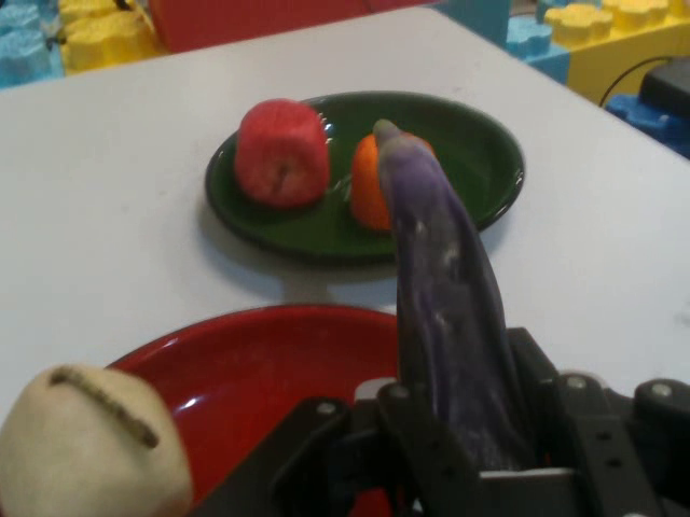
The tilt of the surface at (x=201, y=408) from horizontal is 21°.
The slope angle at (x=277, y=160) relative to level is 87°.
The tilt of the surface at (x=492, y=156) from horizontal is 43°.
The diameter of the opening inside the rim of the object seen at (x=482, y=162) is 20 cm.
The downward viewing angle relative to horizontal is 39°.
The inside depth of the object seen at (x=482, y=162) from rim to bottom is 3 cm.
